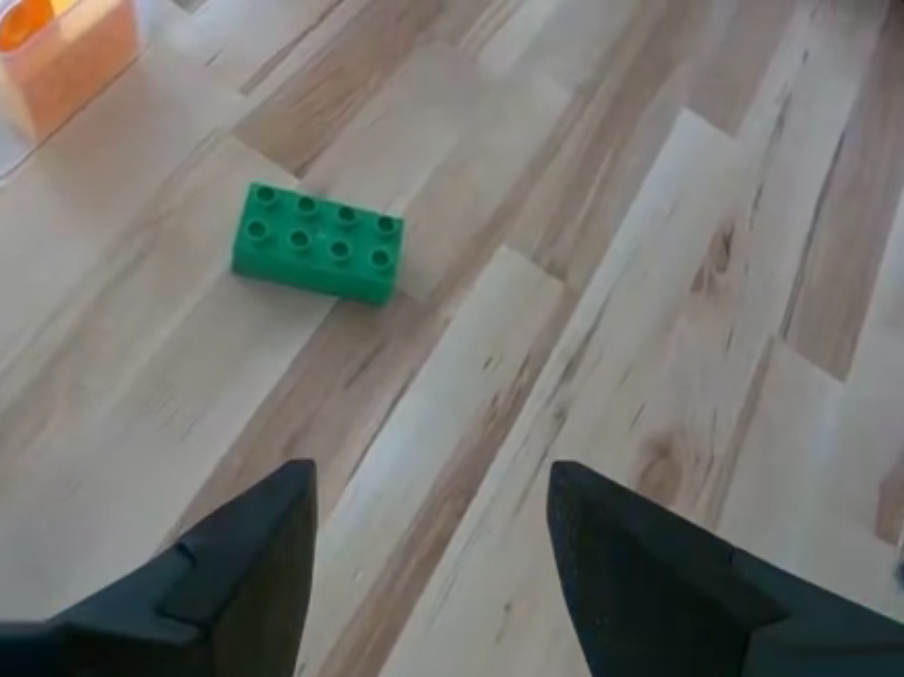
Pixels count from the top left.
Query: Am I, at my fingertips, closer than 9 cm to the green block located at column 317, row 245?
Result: No
